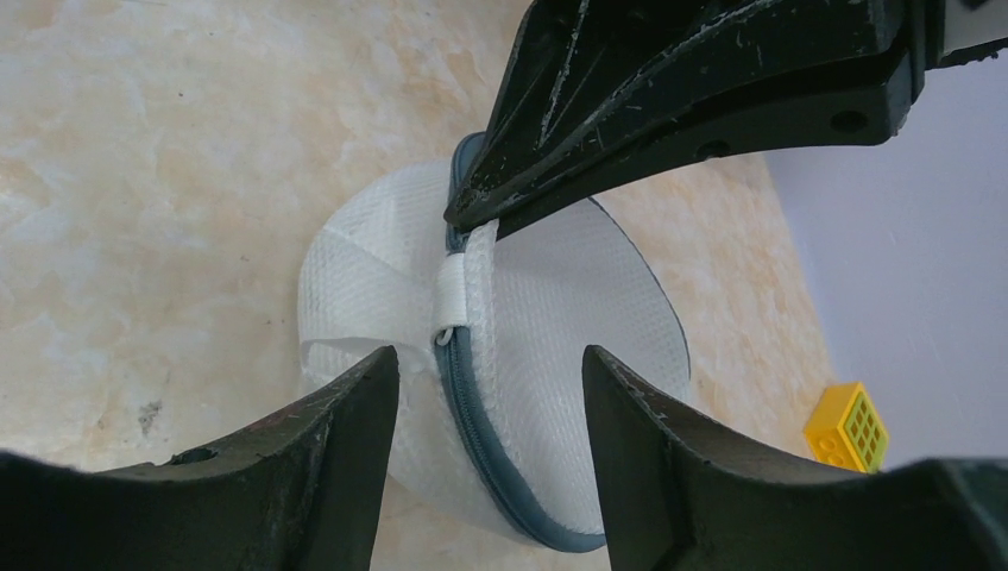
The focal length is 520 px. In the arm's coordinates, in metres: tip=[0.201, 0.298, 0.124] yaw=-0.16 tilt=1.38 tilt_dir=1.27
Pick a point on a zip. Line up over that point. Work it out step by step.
Zip: at (461, 399)
Where the gripper would land: (490, 360)
Error right in the image: about -0.007 m
Error up in the image: about -0.011 m
Image right, in the arm's axes = (cos(yaw), sin(yaw)) = (cos(-0.16), sin(-0.16)) = (0.987, -0.159)
Image up, in the arm's axes = (-sin(yaw), cos(yaw)) = (0.159, 0.987)
Move = error right * image right + error up * image up = -0.007 * (0.987, -0.159) + (-0.011) * (0.159, 0.987) = (-0.009, -0.010) m
Goal = tip + move = (0.201, 0.298) + (-0.009, -0.010) = (0.192, 0.288) m
Distance to move = sqrt((-0.009)^2 + (-0.010)^2) = 0.013 m
Lined up before the move (within 0.02 m)? 0.013 < 0.02, so yes
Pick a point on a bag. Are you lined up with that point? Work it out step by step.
Bag: at (571, 311)
Where the gripper would land: (490, 360)
Error right in the image: about 0.059 m
Error up in the image: about 0.041 m
Image right, in the arm's axes = (cos(yaw), sin(yaw)) = (cos(-0.16), sin(-0.16)) = (0.987, -0.159)
Image up, in the arm's axes = (-sin(yaw), cos(yaw)) = (0.159, 0.987)
Move = error right * image right + error up * image up = 0.059 * (0.987, -0.159) + 0.041 * (0.159, 0.987) = (0.065, 0.031) m
Goal = tip + move = (0.201, 0.298) + (0.065, 0.031) = (0.266, 0.329) m
Distance to move = sqrt(0.065^2 + 0.031^2) = 0.072 m
Lined up (within 0.02 m)? 0.072 >= 0.02, so no
